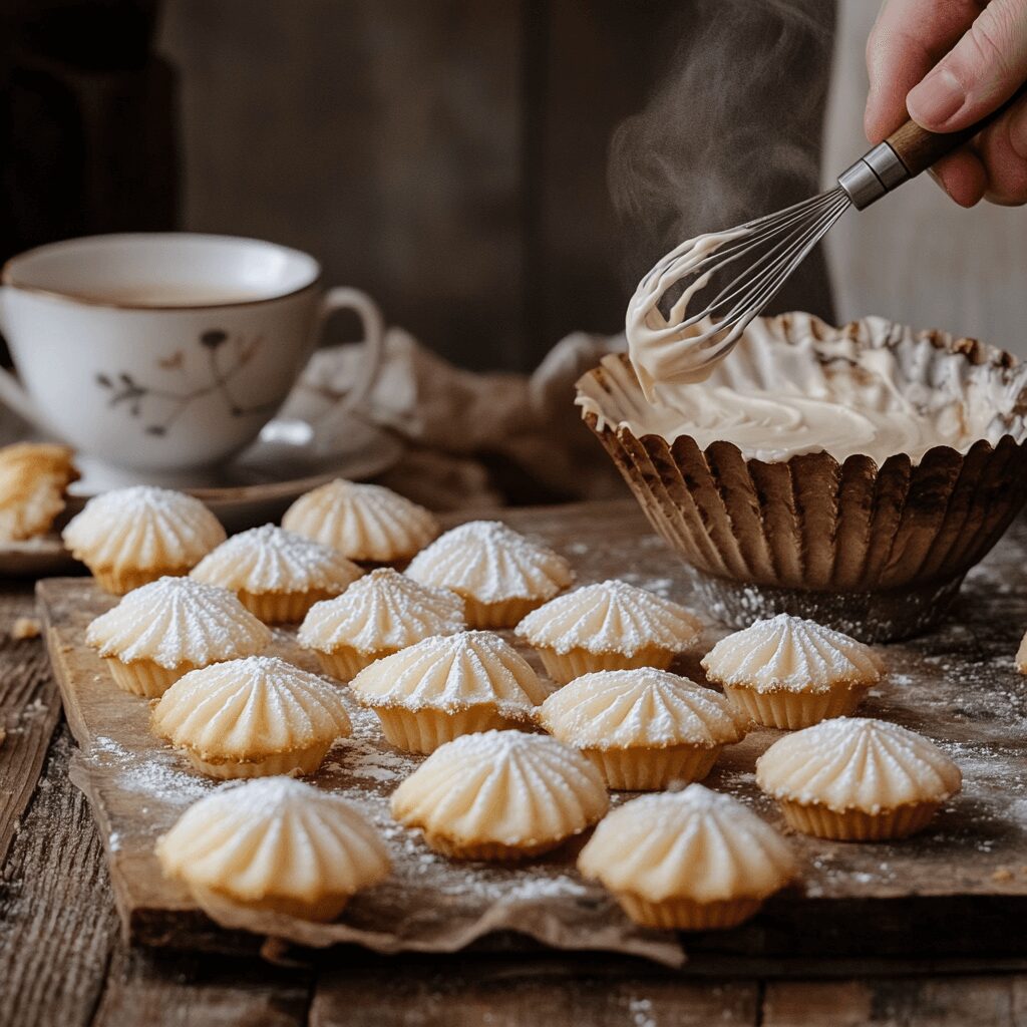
Q: Would you say the whisk lies more than 180 centimetres from where the camera is?
A: no
Q: What is the depth value of the spot at [403, 882]?
A: 62.8 centimetres
Q: Is the spot at [410, 407] more remote from the camera than the shell-shaped cookie at [275, 848]?
A: yes
